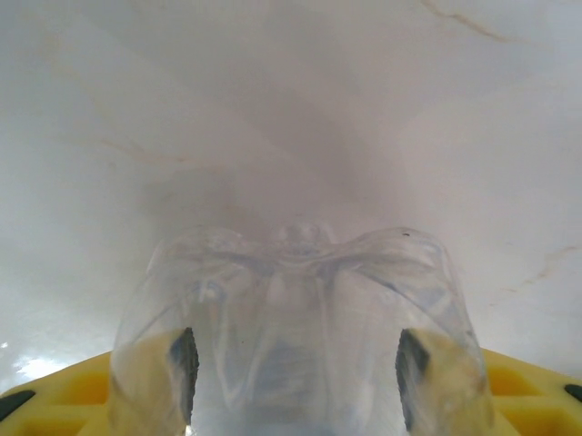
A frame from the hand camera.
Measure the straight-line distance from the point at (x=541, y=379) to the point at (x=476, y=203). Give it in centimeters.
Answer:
10.1 centimeters
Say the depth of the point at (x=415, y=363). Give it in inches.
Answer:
3.3 inches
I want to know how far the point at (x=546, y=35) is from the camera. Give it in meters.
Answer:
0.160 meters
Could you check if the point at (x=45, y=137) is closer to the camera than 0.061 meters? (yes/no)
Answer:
No
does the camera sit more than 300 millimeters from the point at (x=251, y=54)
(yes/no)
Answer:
No
